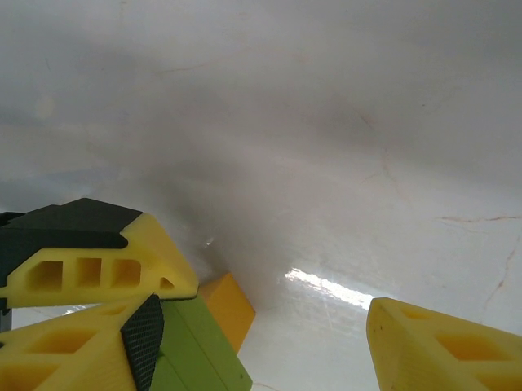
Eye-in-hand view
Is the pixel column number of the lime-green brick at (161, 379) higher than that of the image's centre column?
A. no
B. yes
A. no
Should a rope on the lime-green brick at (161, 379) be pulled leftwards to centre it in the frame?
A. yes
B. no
B. no
